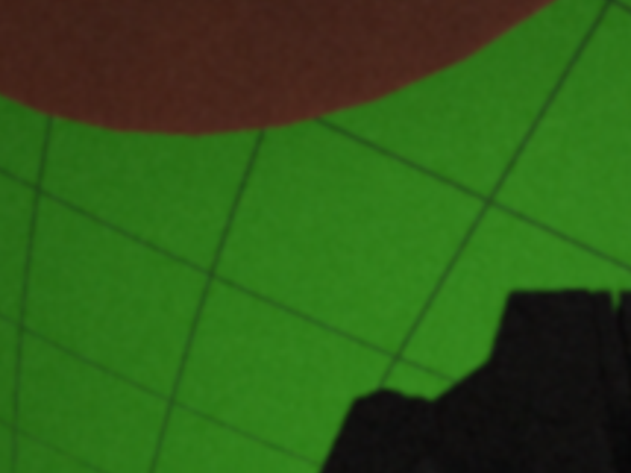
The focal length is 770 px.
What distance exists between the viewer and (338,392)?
8.07 inches

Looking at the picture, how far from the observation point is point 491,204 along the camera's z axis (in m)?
0.164

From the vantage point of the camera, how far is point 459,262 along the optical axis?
17.4 centimetres

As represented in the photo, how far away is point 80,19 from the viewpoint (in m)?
0.151

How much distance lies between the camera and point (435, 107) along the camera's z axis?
0.156m
